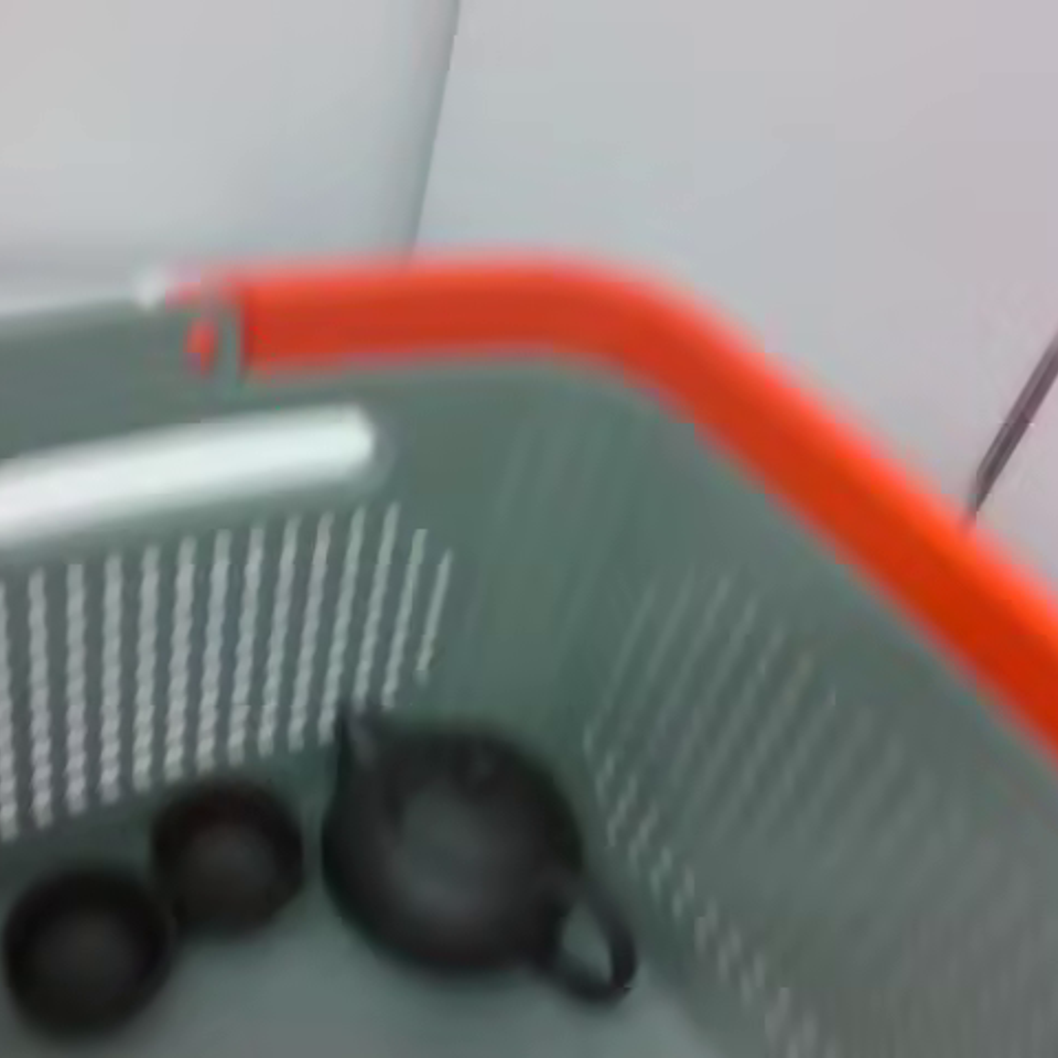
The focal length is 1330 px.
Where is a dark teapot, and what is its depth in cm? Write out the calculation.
Pixel: (452, 849)
Opposite edges: (462, 971), (509, 744)
Apparent size = sqrt((509 - 462)**2 + (971 - 744)**2) = 232 px
Physical size ~ 7.0 cm
Distance = focal length * physical size / apparent size = 1330 * 7.0 / 232 = 40.1 cm
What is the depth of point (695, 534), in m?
0.379
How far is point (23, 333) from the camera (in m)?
0.290
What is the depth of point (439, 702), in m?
0.463
